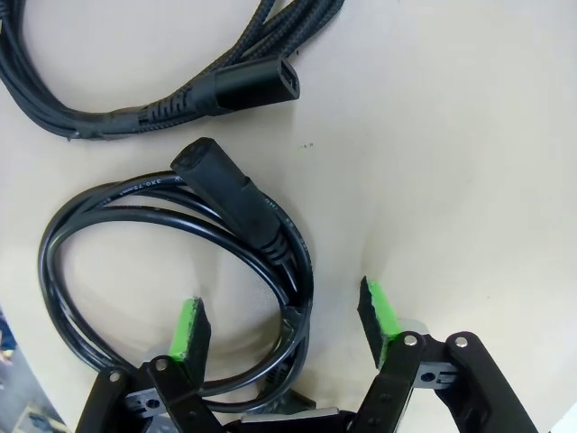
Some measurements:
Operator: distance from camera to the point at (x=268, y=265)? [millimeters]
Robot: 138
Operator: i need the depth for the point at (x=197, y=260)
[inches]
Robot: 6.1
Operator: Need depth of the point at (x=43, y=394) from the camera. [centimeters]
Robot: 22.9
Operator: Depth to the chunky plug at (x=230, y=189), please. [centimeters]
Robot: 10.9
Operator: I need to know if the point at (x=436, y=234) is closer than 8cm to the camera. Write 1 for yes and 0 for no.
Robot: 0
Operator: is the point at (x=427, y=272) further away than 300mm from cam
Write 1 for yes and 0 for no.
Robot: 0
